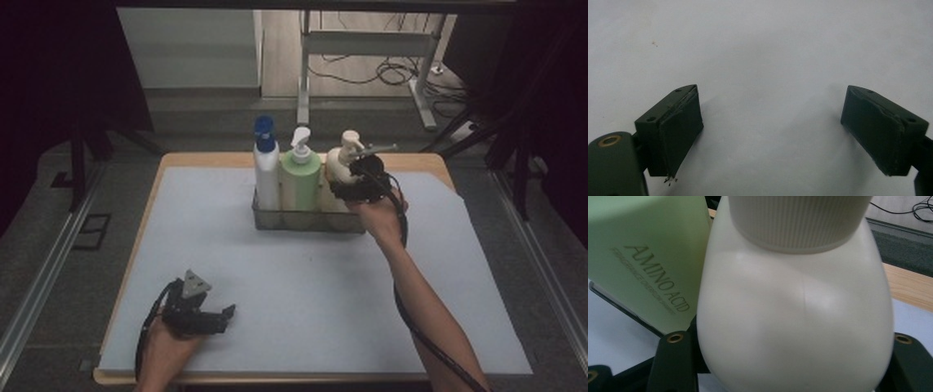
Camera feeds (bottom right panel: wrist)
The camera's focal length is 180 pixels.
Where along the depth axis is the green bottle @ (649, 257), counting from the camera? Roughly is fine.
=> 8 centimeters
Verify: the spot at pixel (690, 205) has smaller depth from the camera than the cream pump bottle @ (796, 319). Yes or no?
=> no
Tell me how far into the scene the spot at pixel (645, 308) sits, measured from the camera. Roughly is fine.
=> 11 centimeters
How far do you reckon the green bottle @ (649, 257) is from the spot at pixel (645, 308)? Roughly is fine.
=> 4 centimeters
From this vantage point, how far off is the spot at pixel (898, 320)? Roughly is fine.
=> 23 centimeters
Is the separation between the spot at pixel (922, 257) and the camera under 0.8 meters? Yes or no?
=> no
